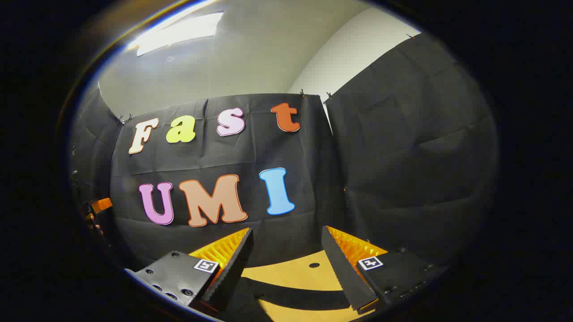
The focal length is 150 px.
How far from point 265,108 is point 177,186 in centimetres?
96.4

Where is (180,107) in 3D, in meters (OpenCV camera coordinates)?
(-0.875, -0.662, 0.914)

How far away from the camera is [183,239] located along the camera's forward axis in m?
0.702

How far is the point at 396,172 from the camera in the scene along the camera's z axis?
75.9cm

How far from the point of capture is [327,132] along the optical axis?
1.271 m

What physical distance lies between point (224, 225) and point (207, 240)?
179 millimetres

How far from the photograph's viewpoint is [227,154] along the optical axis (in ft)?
3.096

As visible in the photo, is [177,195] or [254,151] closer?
[177,195]

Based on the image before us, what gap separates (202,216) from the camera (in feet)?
2.600

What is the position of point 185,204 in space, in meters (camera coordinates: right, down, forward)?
(-0.609, 0.212, 0.764)

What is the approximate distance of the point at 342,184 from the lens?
124.0 cm

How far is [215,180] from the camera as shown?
871 mm

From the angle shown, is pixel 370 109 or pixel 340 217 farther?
pixel 340 217

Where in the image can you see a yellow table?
[295,273]

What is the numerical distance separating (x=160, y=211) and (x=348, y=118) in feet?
5.427

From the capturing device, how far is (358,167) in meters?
1.066

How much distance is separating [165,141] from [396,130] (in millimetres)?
1608
